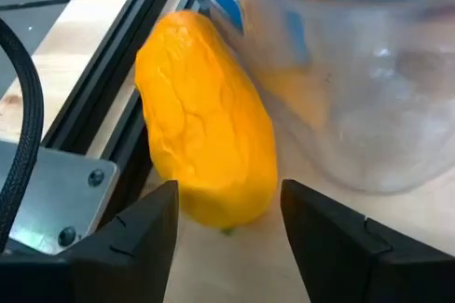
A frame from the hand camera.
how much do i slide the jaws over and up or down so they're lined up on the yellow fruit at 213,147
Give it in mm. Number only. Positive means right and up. -7, 12
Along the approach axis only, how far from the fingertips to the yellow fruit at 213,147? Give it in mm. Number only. 11
